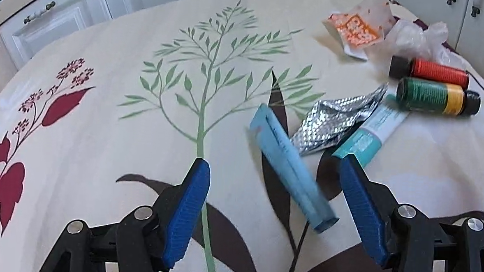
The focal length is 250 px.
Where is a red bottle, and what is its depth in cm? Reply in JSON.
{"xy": [430, 68], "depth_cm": 17.6}
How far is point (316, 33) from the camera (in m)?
0.271
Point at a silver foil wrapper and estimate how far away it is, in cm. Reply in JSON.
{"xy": [336, 117], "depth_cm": 16.0}
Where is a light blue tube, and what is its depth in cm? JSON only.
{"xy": [291, 168], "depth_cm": 13.2}
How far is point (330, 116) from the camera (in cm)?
16.1
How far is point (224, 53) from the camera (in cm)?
25.5
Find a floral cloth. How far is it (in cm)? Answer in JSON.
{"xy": [114, 111], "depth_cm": 20.3}
